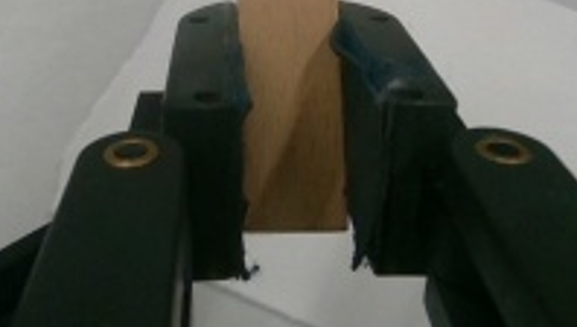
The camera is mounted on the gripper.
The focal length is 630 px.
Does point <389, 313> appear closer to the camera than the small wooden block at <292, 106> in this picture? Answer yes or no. no
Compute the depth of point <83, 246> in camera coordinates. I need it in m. The camera is 0.062 meters from point <83, 246>.
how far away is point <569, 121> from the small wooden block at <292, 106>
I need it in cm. Close to 10.4 centimeters.
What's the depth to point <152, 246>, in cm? Estimated at 6.3 centimeters.
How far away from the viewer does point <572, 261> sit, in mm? It's about 64 millimeters away.
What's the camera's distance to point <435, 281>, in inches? Its depth is about 3.4 inches.
